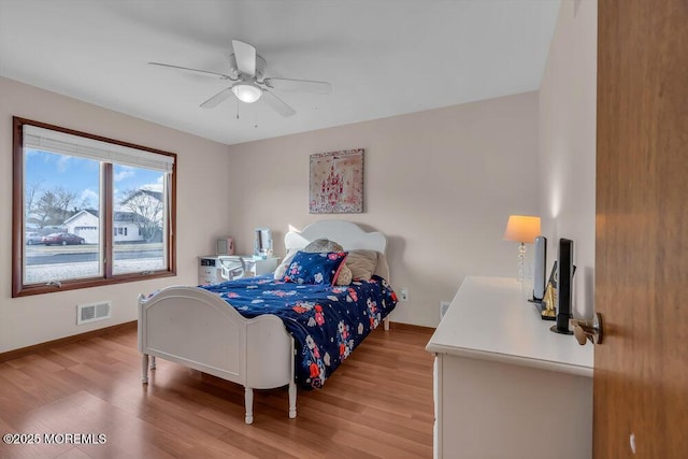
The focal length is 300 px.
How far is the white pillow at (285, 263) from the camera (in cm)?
328.9
